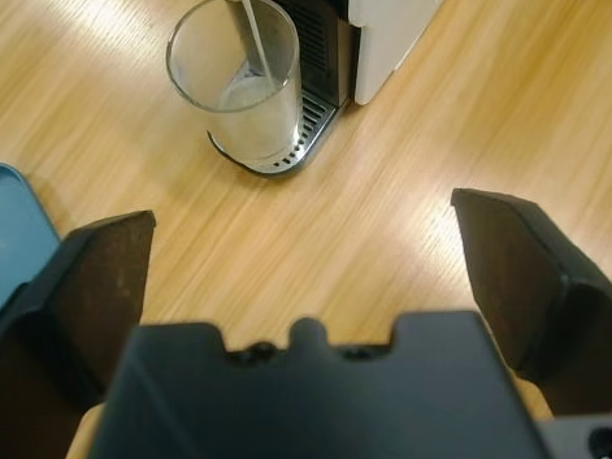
Say which is nearer to the lens: the surface at column 52, row 401 or the surface at column 535, row 9. The surface at column 52, row 401.
Find the depth of the surface at column 434, row 168. (Unit: cm) 30.1 centimeters.
Checking: how far is the surface at column 153, row 148 from my camera right now in cm? 32.0 centimeters.
Looking at this photo, what's the depth of the surface at column 121, row 128 in cm? 32.6 centimeters.
distance from camera to the surface at column 435, row 189 in cm? 29.8 centimeters.
